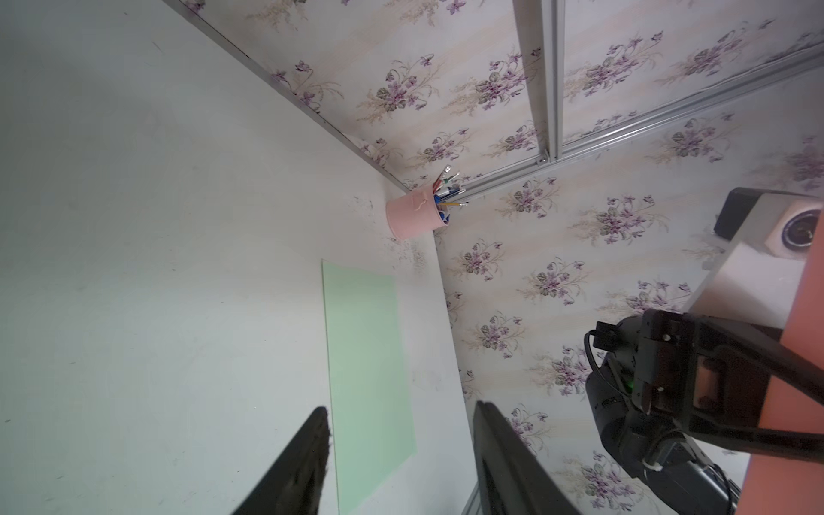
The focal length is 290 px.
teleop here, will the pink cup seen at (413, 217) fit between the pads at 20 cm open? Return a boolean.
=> True
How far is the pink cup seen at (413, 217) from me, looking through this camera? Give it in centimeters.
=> 61.6 cm.
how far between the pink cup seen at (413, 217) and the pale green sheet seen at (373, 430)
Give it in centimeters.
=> 37.4 cm.
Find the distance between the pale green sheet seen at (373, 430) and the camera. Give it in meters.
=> 0.425 m.
